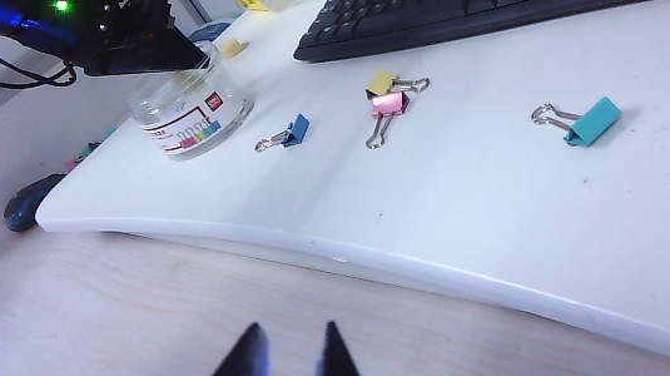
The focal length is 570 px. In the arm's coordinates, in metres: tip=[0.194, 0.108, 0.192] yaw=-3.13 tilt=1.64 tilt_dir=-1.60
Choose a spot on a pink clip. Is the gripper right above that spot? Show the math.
Pink clip: pixel (388, 105)
Spot straight below the gripper: below the image
Error right in the image ≈ -0.019 m
Error up in the image ≈ 0.290 m
Image right, in the arm's axes = (cos(yaw), sin(yaw)) = (cos(-3.13), sin(-3.13)) = (-1.000, -0.012)
Image up, in the arm's axes = (-sin(yaw), cos(yaw)) = (0.012, -1.000)
Move = error right * image right + error up * image up = -0.019 * (-1.000, -0.012) + 0.290 * (0.012, -1.000) = (0.022, -0.290) m
New position = tip + move = (0.194, 0.108) + (0.022, -0.290) = (0.216, -0.182) m
Length of the move = sqrt(0.022^2 + (-0.290)^2) = 0.291 m
Lined up (within 0.02 m)? 0.291 >= 0.02, so no
